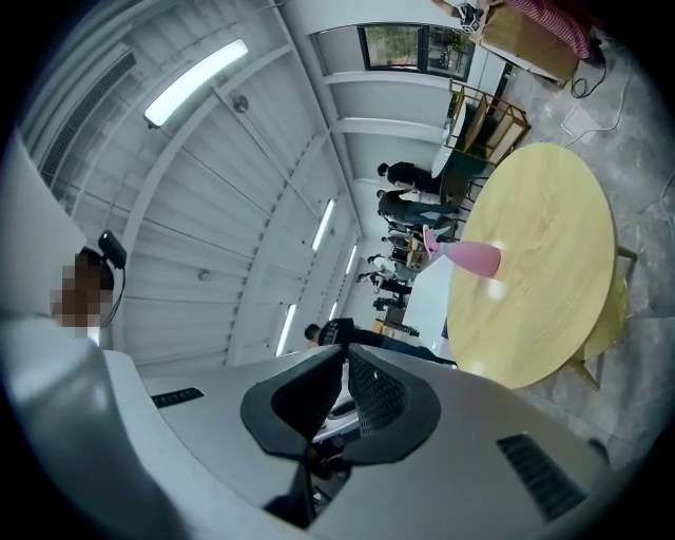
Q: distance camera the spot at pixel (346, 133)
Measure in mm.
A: 2516 mm.
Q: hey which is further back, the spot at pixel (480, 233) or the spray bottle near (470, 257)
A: The spot at pixel (480, 233).
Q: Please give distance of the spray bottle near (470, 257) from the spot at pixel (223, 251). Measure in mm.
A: 2080 mm.
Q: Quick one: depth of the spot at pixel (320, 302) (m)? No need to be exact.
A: 3.99 m.
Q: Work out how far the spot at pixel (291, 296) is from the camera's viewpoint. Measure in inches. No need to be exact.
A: 127 in.
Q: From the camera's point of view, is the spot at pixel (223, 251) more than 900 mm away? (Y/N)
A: Y.
